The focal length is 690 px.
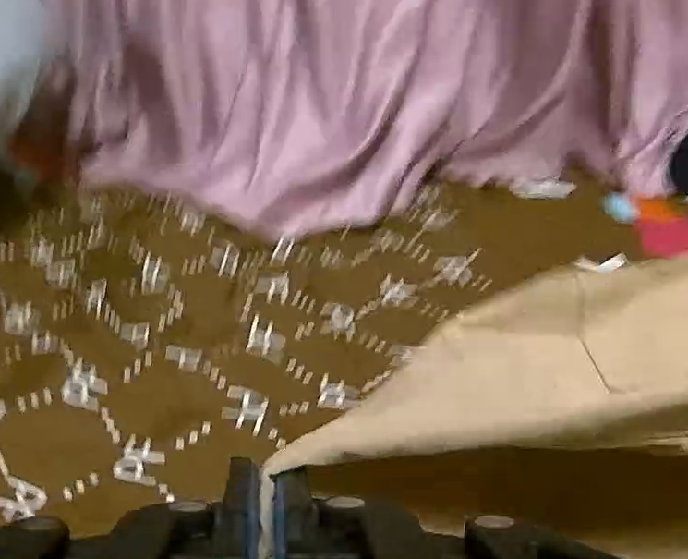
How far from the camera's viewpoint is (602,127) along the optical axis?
107.8cm

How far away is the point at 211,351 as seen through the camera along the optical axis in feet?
1.480

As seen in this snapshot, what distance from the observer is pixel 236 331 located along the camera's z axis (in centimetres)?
47.9

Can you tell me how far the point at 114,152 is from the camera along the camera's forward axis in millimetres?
1026

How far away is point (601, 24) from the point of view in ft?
3.379

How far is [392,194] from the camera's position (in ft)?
2.437

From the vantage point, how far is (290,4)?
815 millimetres

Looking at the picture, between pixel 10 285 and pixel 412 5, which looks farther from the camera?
pixel 412 5

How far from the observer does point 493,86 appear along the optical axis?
100.8 cm

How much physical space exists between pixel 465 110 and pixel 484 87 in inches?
2.68

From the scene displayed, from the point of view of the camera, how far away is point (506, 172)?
35.56 inches

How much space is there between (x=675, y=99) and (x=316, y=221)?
2.404 feet

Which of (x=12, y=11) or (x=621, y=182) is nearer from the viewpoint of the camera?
(x=12, y=11)

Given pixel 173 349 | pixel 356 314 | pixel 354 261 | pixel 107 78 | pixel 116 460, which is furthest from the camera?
pixel 107 78

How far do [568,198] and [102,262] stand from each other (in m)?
0.538

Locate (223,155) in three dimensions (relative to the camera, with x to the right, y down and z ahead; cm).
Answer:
(-14.0, -14.6, 78.6)

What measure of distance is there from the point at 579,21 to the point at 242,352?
82.0 cm

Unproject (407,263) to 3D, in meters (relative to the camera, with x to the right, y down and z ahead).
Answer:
(0.057, -0.014, 0.608)

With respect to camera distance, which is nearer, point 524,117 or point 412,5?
point 412,5

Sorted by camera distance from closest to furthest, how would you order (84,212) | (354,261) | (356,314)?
1. (356,314)
2. (354,261)
3. (84,212)

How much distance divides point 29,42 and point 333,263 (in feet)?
1.373

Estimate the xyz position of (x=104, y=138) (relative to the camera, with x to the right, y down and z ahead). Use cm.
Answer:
(-38.1, -23.1, 104.2)

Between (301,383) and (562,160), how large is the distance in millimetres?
790
